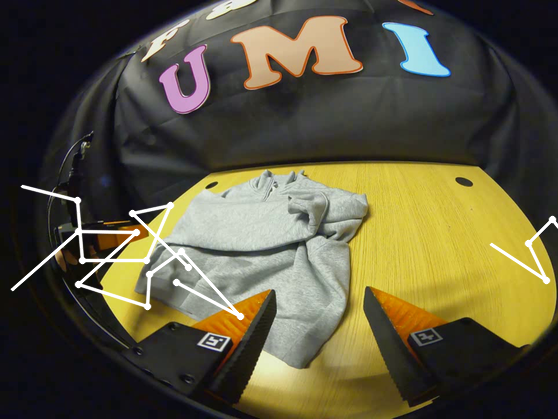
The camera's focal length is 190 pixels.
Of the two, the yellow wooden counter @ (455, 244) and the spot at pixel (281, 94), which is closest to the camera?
the yellow wooden counter @ (455, 244)
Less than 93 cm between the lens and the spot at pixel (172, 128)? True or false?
true
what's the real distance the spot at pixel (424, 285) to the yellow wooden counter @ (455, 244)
10.7 cm
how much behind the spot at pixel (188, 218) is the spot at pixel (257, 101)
13.4 cm
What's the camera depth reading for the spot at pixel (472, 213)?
22.4 cm
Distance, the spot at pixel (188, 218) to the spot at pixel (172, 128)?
57.2 cm
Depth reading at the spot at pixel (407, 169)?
43.9 cm
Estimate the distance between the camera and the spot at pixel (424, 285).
17.0 cm
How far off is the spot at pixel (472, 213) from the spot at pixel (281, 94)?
62.8 cm
